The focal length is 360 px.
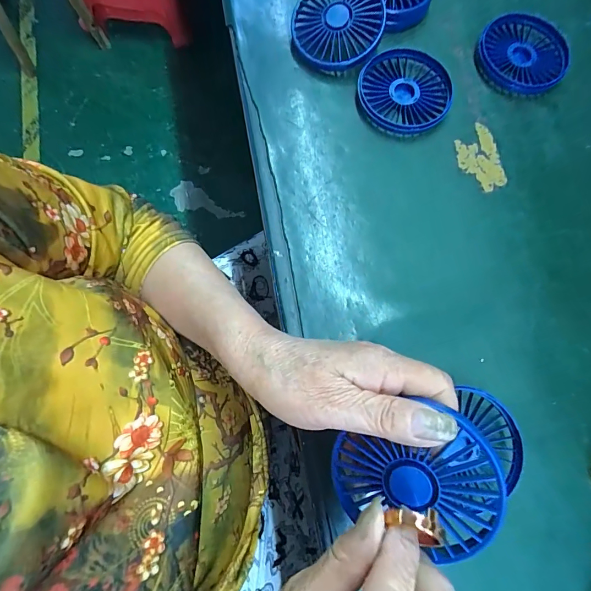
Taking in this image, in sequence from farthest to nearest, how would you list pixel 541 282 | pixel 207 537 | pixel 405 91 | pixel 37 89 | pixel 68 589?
pixel 37 89 → pixel 405 91 → pixel 541 282 → pixel 207 537 → pixel 68 589

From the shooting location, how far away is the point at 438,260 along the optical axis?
0.32m

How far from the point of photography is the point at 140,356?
0.701ft

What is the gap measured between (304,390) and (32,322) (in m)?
0.13

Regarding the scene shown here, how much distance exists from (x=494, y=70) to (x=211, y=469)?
464 millimetres

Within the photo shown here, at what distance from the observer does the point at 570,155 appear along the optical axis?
1.129 feet

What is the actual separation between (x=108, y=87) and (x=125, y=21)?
19.0 centimetres

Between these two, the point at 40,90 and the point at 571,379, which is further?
the point at 40,90

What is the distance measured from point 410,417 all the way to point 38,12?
1.51 m

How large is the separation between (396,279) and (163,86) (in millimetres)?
1153

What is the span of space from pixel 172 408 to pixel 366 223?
216mm

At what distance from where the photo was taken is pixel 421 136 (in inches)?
13.44

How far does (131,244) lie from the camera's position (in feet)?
0.92

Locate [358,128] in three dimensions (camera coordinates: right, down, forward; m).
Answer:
(0.060, -0.160, 0.344)

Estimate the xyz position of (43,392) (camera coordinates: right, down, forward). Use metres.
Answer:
(-0.124, 0.047, 0.177)

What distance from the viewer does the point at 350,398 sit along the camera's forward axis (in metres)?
0.18

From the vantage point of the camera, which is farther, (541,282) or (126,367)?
(541,282)

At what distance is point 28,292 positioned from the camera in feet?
0.54

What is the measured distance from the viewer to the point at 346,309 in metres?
0.30

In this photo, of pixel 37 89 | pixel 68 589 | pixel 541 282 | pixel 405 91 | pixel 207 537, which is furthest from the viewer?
pixel 37 89

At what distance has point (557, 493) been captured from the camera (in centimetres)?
27.1

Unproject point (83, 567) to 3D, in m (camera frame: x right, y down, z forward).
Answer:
(-0.107, 0.138, 0.182)

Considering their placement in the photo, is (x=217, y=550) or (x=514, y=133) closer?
(x=217, y=550)
